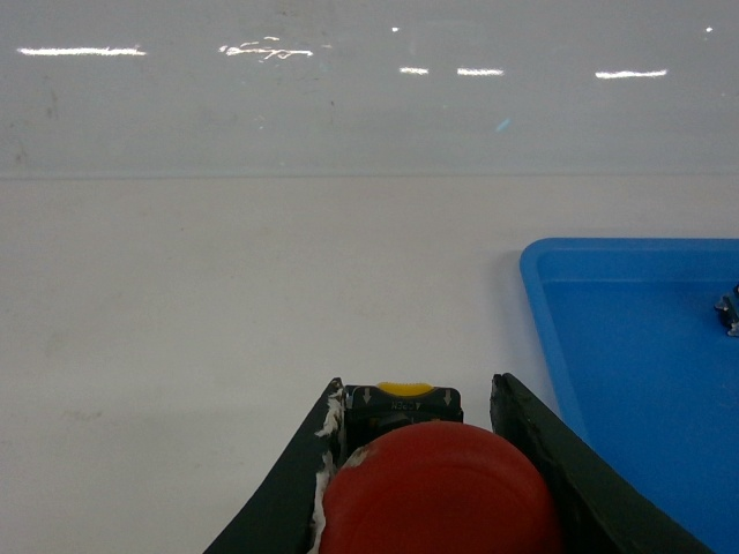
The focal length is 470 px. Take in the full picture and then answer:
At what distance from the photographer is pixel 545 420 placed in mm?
82

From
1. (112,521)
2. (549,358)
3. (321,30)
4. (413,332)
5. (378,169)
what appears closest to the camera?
(112,521)

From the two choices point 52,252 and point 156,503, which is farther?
point 52,252

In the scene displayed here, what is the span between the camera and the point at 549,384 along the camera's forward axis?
34.4cm

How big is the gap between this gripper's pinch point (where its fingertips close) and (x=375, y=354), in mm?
261

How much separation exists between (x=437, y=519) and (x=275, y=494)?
0.023 metres

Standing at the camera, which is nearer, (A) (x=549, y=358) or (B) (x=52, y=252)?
(A) (x=549, y=358)

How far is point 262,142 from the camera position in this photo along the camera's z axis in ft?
1.593

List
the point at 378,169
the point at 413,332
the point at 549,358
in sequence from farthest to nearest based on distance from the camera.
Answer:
the point at 378,169 → the point at 413,332 → the point at 549,358

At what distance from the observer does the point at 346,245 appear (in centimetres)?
43.4

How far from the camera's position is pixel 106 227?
1.443ft

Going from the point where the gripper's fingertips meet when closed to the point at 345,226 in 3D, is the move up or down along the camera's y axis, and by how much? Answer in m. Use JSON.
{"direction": "up", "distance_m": 0.084}

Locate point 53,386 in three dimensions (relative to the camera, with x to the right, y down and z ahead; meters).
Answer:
(-0.232, 0.068, 0.333)

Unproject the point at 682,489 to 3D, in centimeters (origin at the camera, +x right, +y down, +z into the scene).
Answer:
(19.5, 12.8, 30.0)

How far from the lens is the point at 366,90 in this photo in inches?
18.27

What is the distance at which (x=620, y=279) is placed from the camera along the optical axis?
407 millimetres

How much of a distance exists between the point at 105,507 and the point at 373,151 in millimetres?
387

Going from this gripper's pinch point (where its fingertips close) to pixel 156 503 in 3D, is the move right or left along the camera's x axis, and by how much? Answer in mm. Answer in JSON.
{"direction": "left", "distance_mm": 145}

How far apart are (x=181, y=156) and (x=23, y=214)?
0.511ft

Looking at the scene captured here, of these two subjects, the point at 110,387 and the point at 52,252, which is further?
the point at 52,252

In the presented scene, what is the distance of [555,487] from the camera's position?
0.239ft

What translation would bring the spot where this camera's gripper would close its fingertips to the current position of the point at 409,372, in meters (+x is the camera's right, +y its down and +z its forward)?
(0.014, 0.038, 0.251)

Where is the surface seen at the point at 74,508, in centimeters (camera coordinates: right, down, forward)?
(-18.4, 13.2, 28.3)

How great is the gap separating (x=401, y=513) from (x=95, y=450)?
1.028ft

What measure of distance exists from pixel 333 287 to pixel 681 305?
29.5 cm

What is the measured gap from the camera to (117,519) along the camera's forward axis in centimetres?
27.9

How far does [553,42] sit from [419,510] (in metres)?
0.499
